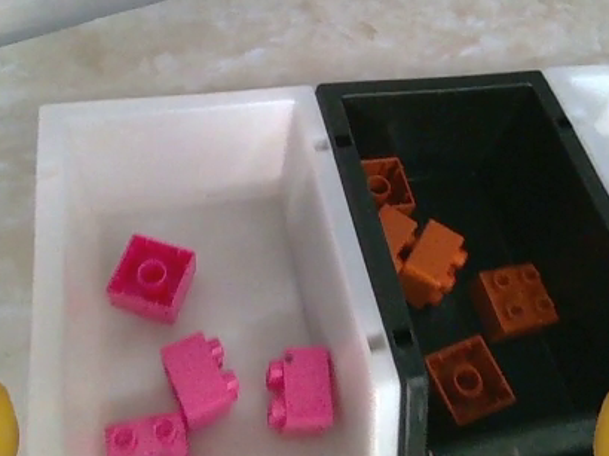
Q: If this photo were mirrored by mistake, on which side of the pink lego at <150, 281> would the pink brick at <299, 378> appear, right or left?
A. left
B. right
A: A. left
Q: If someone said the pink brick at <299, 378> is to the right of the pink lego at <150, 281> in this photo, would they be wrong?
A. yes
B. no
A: B. no
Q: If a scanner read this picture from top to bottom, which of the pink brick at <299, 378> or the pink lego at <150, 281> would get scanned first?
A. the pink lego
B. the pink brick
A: A. the pink lego
